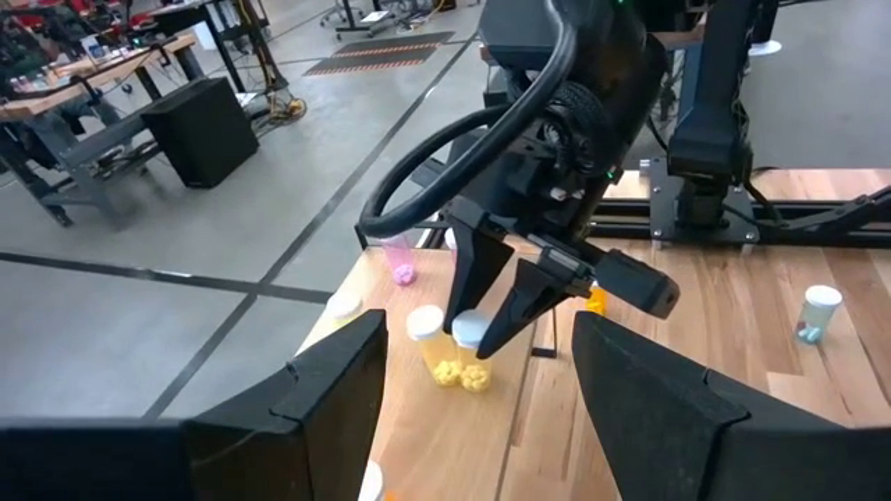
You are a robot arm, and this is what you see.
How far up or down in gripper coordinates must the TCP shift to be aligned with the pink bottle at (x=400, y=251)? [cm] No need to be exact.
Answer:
The gripper should go 8cm down.
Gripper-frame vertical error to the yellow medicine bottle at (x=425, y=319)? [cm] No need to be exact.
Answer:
It's 9cm down.
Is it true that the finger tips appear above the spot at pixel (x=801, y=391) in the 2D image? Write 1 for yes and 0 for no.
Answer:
1.
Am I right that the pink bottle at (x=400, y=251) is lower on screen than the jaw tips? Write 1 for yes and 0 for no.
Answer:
0.
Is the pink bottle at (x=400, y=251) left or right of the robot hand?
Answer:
left
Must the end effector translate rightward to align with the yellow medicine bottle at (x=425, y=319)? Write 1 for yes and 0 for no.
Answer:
0
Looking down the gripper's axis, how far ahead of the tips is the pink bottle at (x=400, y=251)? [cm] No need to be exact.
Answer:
29cm along the approach axis.
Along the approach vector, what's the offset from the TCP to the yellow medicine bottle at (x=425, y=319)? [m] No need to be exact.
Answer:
0.18m from the fingertips.
